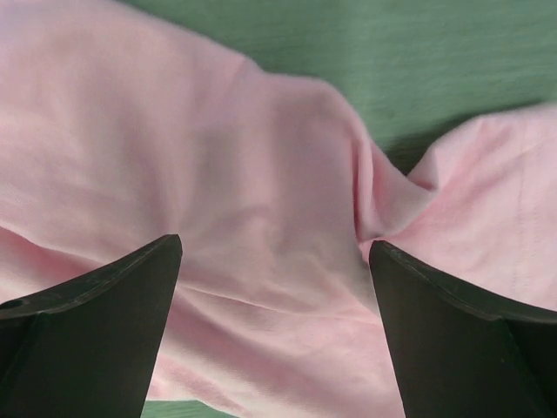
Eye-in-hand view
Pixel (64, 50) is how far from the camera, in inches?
5.2 inches
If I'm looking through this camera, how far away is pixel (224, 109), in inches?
5.6 inches
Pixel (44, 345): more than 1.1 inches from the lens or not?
yes
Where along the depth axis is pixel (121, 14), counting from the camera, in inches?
5.1 inches
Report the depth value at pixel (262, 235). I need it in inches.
6.2 inches
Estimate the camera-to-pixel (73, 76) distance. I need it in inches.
5.3 inches
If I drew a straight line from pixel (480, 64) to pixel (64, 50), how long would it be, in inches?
6.8 inches
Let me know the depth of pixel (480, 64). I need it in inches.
5.9 inches
